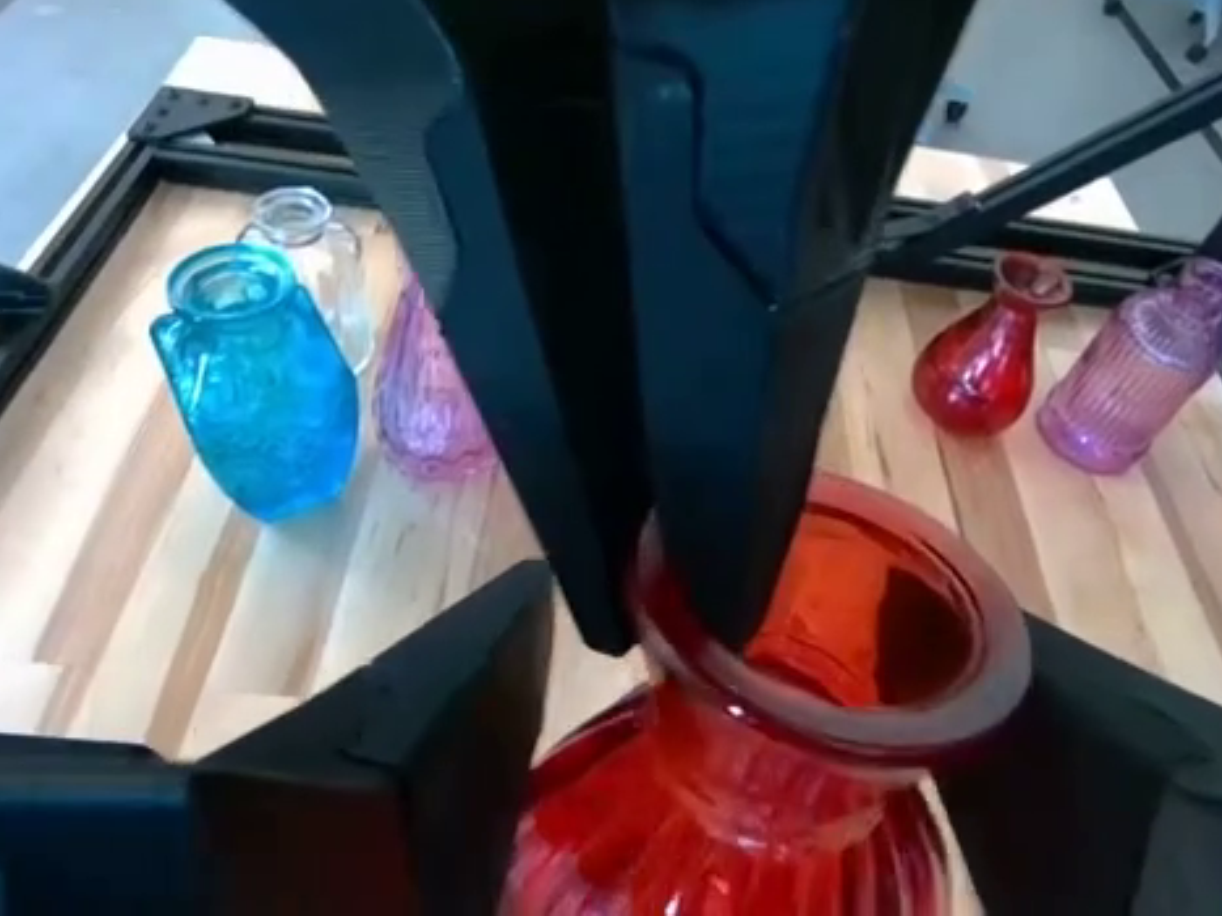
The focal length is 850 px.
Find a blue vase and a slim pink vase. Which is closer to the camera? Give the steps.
Blue vase: at (262, 380), depth ≈ 33.9 cm
Slim pink vase: at (1144, 365), depth ≈ 46.1 cm
Compare the depths: 33.9 < 46.1
Answer: blue vase
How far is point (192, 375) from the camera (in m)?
0.333
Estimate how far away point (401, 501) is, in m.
0.423
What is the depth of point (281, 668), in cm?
36.1
